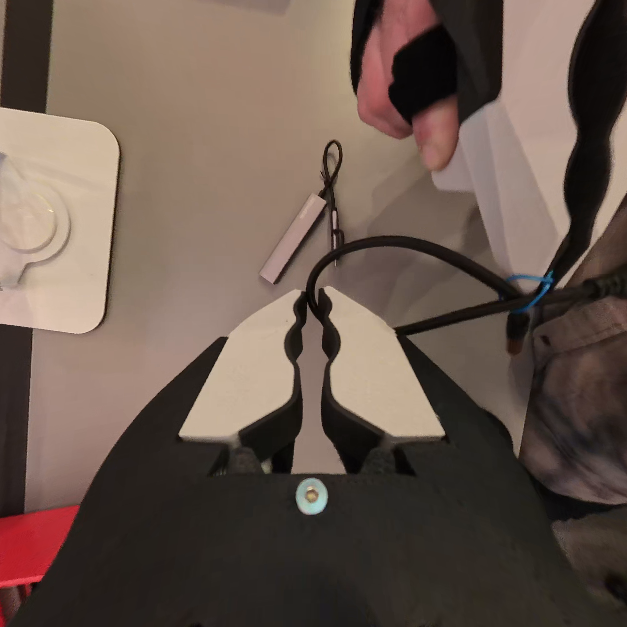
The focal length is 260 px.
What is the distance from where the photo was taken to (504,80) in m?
0.068

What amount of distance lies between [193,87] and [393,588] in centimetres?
39.7

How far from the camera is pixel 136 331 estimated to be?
0.296 m

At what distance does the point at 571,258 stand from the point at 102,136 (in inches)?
15.74

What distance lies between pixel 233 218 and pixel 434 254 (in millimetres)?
245

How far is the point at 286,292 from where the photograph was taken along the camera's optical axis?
297 millimetres

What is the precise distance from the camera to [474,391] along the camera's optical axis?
1.010 feet

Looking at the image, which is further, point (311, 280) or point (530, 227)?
point (311, 280)

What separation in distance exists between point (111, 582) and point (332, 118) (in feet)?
1.167

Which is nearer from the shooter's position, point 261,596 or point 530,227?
point 261,596

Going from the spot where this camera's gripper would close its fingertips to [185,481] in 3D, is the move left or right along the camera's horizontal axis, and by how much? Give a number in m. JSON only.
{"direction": "left", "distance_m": 0.027}

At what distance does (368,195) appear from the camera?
11.47 inches

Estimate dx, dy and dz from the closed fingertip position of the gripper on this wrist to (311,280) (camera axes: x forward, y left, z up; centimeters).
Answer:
(0.1, 0.2, 0.7)

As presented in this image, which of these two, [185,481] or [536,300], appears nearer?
[185,481]

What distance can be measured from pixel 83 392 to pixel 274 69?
0.414m

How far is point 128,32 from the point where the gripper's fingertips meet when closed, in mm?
369

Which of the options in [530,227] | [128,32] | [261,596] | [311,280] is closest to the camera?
[261,596]

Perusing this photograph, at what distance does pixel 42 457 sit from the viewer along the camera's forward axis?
0.304 meters

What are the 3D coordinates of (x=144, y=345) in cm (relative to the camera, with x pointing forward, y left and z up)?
(29.8, 19.1, -3.7)

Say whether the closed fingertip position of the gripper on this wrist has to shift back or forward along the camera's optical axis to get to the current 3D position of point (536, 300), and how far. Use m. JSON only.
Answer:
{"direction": "back", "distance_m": 0.052}

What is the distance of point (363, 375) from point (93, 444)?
0.375 m

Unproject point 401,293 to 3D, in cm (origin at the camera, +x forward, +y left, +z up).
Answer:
(29.9, -10.0, 2.2)

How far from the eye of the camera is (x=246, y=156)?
0.286 meters

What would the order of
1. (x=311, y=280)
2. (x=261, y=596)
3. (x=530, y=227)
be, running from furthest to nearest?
(x=311, y=280), (x=530, y=227), (x=261, y=596)

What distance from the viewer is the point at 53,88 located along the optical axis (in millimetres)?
278

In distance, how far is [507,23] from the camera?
0.213 ft

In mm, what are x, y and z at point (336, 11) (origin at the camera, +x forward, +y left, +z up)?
(278, -24, 320)
